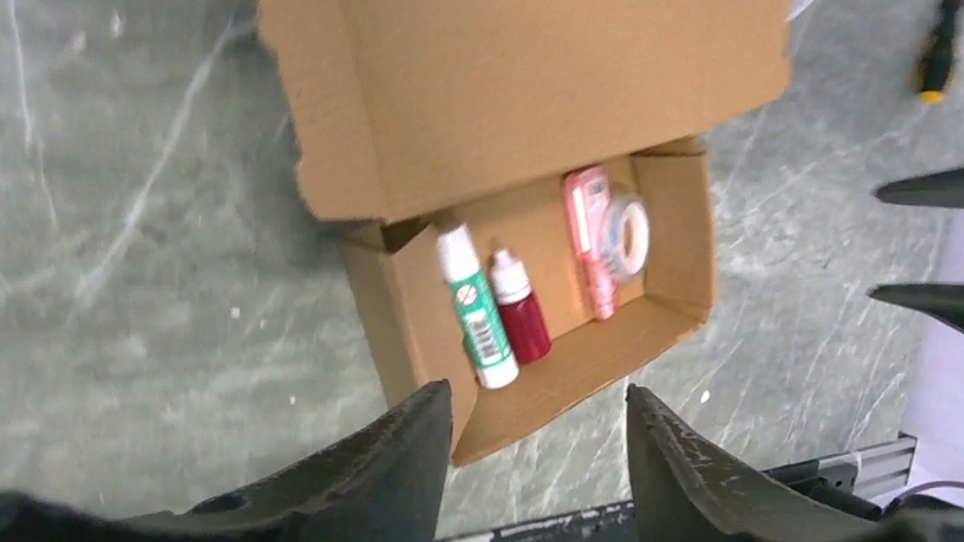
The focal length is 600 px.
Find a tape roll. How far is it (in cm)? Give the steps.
Pixel: (626, 218)
Endpoints: (625, 194), (625, 282)
Size in pixels = 282 - 194 = 88 px
True size ≈ 4.8 cm
Depth = focal length · true size / size in pixels = 600 · 4.8 / 88 = 32.7 cm
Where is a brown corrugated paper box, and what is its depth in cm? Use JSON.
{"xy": [467, 92], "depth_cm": 20.8}
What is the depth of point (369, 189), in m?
0.193
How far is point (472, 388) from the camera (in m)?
0.279
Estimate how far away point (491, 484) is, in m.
0.334
